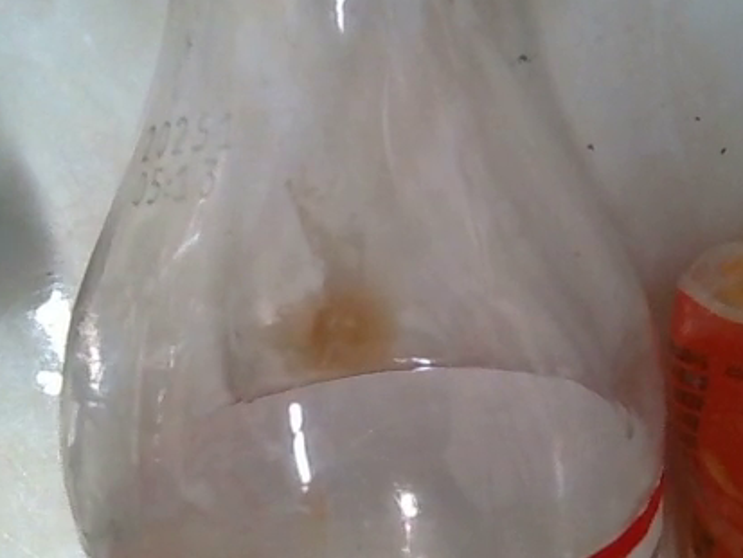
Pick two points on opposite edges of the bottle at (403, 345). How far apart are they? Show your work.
Actual size ~ 8.8 cm
Endpoints: (69, 345), (655, 345)
Size in the image = 655 - 69 = 586 px
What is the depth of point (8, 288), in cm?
9.9
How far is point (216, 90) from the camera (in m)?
0.10
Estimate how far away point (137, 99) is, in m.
0.10
